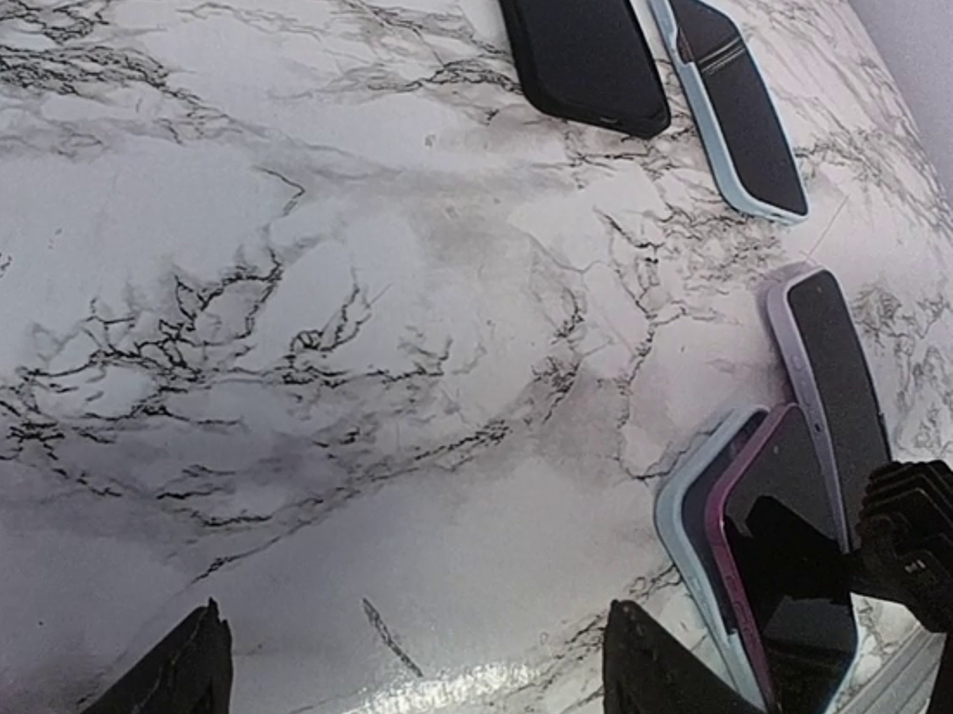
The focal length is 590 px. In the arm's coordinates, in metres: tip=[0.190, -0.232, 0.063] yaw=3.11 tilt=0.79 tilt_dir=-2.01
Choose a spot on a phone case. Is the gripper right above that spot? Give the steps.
Phone case: pixel (729, 178)
Spot straight below the gripper: (338, 594)
Error right in the image ≈ 0.181 m
Error up in the image ≈ 0.162 m
Image right, in the arm's axes = (cos(yaw), sin(yaw)) = (cos(3.11), sin(3.11)) = (-1.000, 0.032)
Image up, in the arm's axes = (-sin(yaw), cos(yaw)) = (-0.032, -1.000)
Move = error right × image right + error up × image up = 0.181 × (-1.000, 0.032) + 0.162 × (-0.032, -1.000) = (-0.186, -0.156) m
Goal = tip + move = (0.190, -0.232) + (-0.186, -0.156) = (0.004, -0.388) m
Distance to move = √((-0.186)² + (-0.156)²) = 0.243 m
Lined up (within 0.02 m)? 0.243 ≥ 0.02, so no
